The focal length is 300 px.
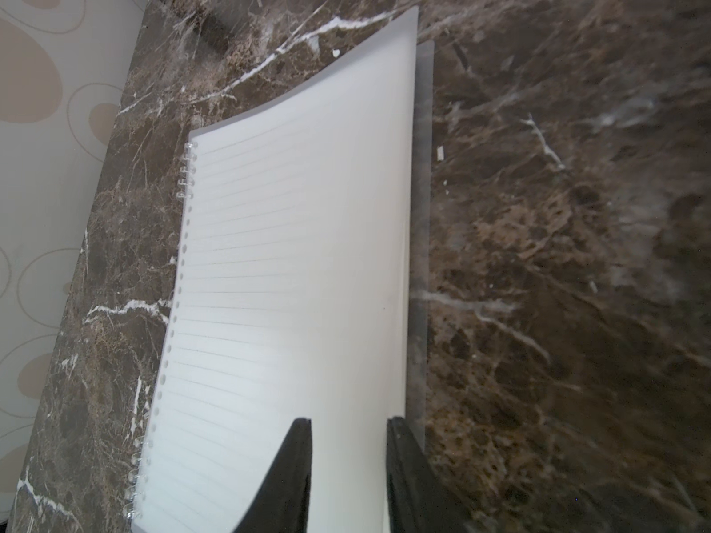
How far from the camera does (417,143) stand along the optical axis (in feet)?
0.456

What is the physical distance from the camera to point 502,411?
10.3 centimetres

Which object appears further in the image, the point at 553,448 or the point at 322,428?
the point at 322,428

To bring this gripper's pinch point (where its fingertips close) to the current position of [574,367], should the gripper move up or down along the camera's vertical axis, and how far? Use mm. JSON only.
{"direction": "up", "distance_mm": 21}

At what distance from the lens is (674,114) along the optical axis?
0.095 meters

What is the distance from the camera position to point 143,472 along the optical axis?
0.204m

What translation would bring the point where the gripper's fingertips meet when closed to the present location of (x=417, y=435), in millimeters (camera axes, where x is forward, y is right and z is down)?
(20, 27, 10)

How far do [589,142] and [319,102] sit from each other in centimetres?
13.5

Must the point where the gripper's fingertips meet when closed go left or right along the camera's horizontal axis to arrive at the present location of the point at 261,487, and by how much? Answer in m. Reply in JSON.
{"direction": "left", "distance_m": 0.018}

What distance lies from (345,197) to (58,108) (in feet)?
1.522

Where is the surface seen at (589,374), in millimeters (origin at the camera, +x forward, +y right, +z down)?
(94, 71, 31)

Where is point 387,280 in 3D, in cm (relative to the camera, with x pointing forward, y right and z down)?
(13.4, 1.4, 0.6)

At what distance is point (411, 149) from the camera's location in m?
0.139

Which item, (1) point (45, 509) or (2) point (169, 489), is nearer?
(2) point (169, 489)

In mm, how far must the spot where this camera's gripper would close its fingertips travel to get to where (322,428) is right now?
48

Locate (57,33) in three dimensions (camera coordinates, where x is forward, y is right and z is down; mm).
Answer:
(363, -378, -277)

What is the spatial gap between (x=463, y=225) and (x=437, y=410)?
68mm

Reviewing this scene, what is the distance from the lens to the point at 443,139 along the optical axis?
13.2 centimetres

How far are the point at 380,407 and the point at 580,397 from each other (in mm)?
69

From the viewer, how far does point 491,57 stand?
12.8 centimetres

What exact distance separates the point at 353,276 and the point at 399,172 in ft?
0.166

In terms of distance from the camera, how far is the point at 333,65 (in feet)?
0.582

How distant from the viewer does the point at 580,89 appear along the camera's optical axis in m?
0.109

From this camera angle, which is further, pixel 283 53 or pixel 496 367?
pixel 283 53

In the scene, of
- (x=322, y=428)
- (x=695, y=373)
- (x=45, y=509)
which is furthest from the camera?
(x=45, y=509)

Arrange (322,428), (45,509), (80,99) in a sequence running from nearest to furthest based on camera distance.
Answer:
(322,428) < (45,509) < (80,99)

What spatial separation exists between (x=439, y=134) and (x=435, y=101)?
0.017 metres
